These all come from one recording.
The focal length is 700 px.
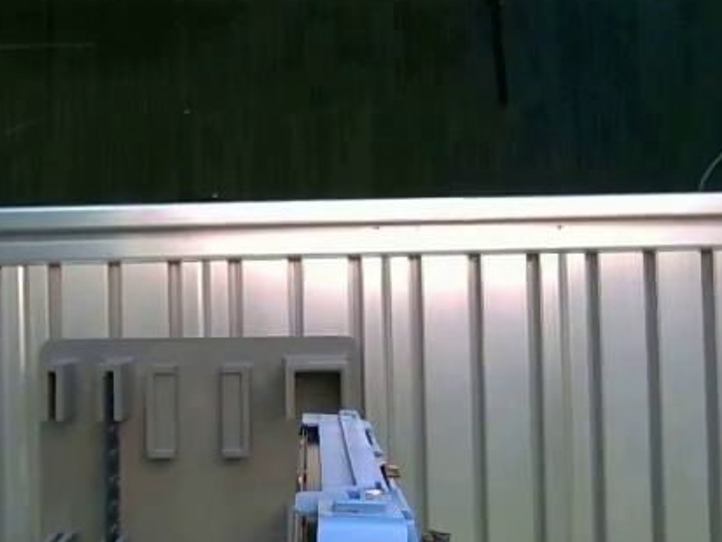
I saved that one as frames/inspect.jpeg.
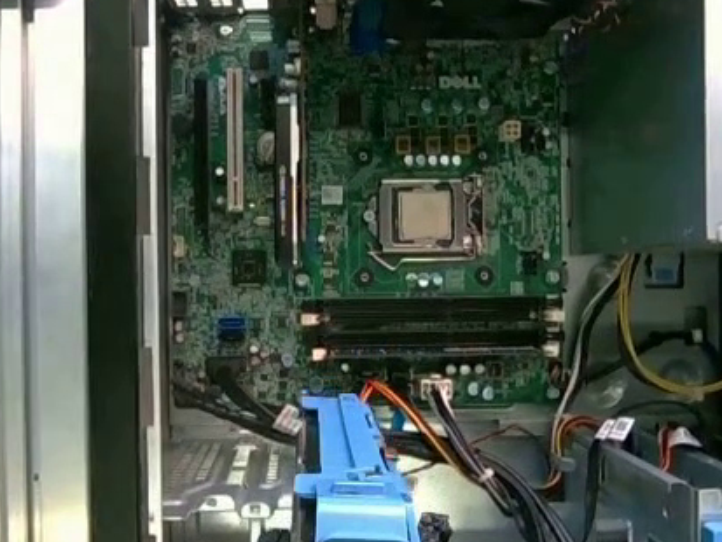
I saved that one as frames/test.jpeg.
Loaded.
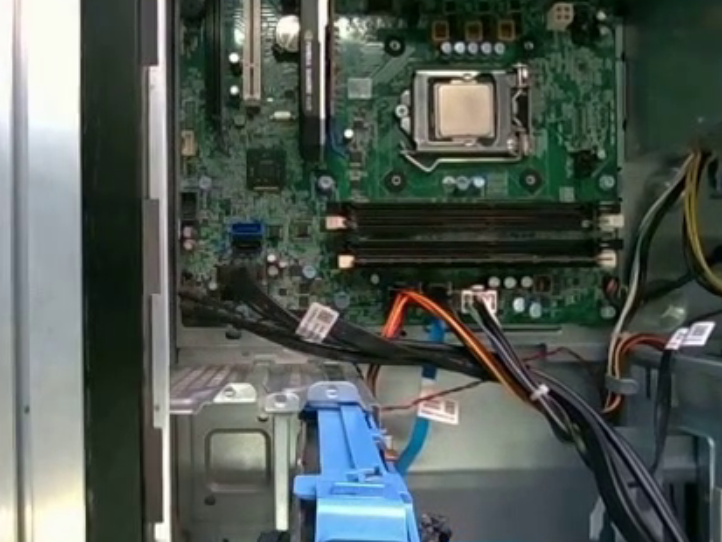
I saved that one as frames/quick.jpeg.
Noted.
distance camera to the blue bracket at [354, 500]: 13.1 centimeters
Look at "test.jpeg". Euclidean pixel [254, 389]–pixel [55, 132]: 20.8 centimeters
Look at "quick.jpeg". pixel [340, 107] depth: 38.5 centimeters
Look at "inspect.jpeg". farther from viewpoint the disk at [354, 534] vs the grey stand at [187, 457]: the grey stand
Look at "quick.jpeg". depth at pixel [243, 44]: 37.3 centimeters
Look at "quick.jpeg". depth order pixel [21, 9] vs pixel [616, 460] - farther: pixel [21, 9]
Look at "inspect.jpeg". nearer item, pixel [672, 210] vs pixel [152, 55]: pixel [672, 210]
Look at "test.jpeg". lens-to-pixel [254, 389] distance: 42.0 centimeters
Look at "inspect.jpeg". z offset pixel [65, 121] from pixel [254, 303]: 79.0 centimeters
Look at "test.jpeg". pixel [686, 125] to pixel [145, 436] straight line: 27.0 centimeters
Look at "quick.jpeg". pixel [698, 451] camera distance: 40.1 centimeters
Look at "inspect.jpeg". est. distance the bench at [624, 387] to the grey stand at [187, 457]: 29.3 centimeters
